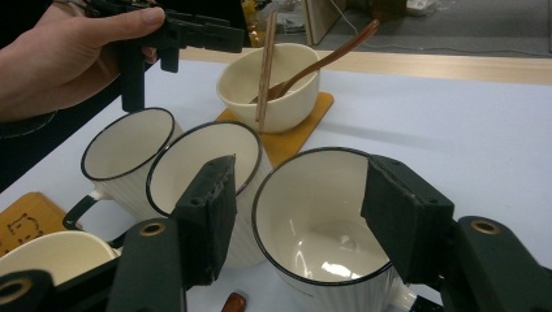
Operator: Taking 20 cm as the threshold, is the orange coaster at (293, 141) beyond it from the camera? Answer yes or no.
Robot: yes
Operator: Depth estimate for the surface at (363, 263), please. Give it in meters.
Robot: 0.219 m
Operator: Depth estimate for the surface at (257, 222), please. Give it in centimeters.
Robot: 16.2 cm
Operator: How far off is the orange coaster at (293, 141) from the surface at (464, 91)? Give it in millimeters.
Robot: 202 mm
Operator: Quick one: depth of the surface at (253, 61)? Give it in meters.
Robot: 0.364 m
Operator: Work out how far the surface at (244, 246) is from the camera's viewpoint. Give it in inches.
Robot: 8.4 in
